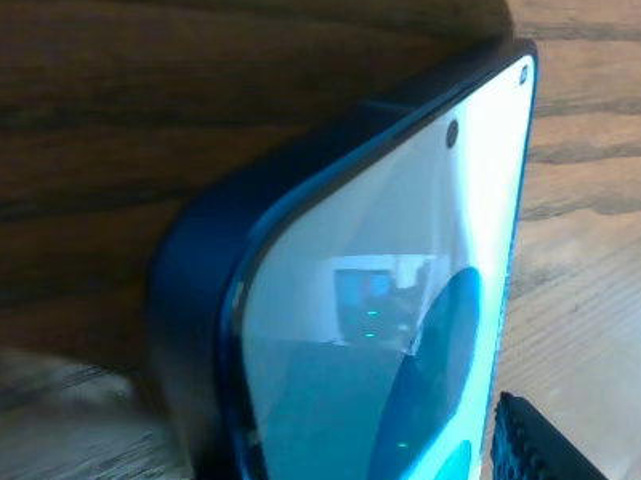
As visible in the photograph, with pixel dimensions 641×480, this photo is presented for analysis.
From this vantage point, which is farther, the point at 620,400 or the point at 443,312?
the point at 620,400

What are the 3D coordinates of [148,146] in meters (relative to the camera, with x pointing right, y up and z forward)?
(-0.020, 0.011, 0.064)

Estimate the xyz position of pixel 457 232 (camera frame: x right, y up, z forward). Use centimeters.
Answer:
(2.2, 0.1, 8.3)

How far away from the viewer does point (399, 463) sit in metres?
0.09

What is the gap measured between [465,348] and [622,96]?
0.232 feet

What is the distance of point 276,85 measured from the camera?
2.71 inches

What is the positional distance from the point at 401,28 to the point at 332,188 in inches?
1.14

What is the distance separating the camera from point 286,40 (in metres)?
0.07

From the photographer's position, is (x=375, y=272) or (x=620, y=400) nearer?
(x=375, y=272)

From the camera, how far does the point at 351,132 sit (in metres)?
0.07

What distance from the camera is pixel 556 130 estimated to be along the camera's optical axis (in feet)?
0.34

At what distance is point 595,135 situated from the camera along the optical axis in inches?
4.47

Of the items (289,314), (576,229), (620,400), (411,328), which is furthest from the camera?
(620,400)

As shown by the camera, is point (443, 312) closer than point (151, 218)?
No

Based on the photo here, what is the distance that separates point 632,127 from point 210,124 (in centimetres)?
10.7

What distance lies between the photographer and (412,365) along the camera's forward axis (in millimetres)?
87

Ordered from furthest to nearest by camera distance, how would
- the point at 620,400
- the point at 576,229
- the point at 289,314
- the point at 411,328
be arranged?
the point at 620,400 > the point at 576,229 > the point at 411,328 > the point at 289,314

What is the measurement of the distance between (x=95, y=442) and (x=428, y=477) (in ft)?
0.21

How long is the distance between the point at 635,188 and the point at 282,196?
0.391 feet

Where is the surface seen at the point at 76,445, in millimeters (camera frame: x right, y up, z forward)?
(-33, -28, 77)

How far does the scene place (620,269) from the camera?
15.4cm

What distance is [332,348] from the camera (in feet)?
0.23

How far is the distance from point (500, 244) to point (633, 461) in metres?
0.27
